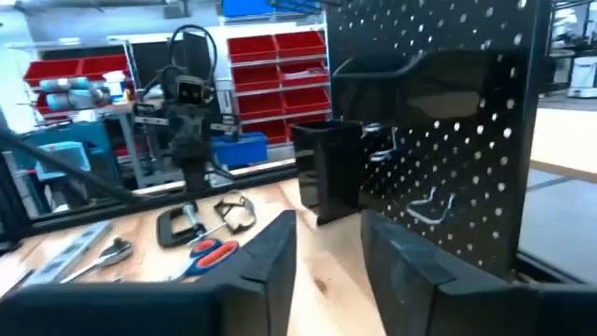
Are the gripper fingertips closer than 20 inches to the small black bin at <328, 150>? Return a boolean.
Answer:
true
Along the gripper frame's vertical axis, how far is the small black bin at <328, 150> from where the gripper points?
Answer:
down: 2.6 inches
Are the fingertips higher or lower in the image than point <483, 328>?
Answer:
higher
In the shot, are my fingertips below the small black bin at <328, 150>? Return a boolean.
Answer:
true
